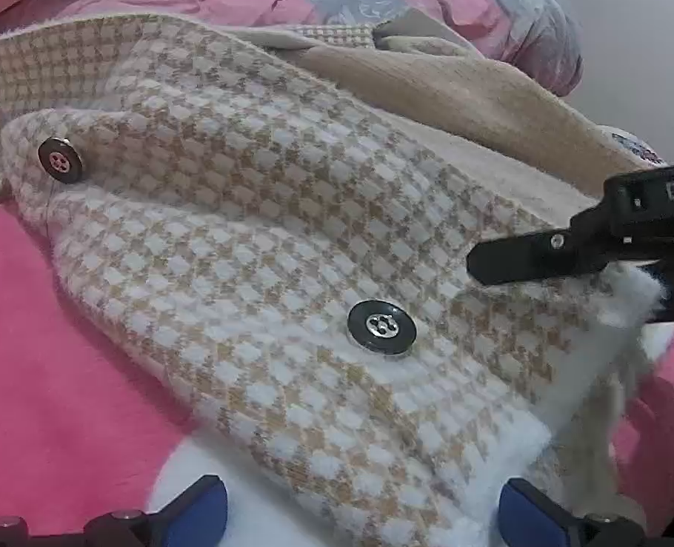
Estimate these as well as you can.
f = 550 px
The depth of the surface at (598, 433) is 18cm.
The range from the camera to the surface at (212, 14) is 64cm.
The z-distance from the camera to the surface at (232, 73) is 23cm.
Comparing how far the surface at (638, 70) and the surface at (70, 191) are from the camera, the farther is the surface at (638, 70).
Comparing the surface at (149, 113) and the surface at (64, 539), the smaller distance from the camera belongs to the surface at (64, 539).
